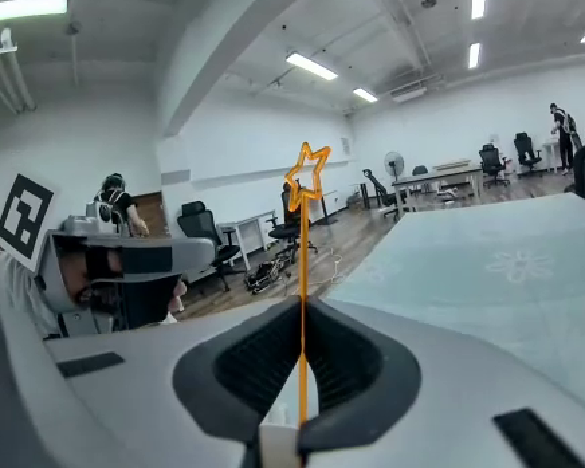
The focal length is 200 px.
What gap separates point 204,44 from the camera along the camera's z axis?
3.635 feet

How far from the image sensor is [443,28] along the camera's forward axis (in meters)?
2.079

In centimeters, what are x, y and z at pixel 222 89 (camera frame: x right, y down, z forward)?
(-131.5, -251.7, 294.2)

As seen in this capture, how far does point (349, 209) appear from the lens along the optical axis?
5374mm

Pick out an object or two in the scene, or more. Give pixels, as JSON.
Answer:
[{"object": "stem", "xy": [303, 254]}]

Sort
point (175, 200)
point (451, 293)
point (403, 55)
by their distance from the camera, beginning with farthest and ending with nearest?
point (403, 55)
point (175, 200)
point (451, 293)

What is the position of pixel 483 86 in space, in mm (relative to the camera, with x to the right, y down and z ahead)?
(4793, -3473, 2920)

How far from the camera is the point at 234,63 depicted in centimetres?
251.3

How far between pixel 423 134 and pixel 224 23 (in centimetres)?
560.8

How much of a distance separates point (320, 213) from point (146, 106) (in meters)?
4.029

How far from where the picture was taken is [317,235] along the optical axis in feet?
12.802

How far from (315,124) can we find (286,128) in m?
1.072

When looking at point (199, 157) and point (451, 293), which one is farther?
point (199, 157)

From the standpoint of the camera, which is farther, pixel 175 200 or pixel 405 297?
pixel 175 200

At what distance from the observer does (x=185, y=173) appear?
256.0 cm

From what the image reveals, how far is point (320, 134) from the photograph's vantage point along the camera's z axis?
15.420ft

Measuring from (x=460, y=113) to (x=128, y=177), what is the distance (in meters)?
7.068

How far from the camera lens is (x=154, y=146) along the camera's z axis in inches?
88.38
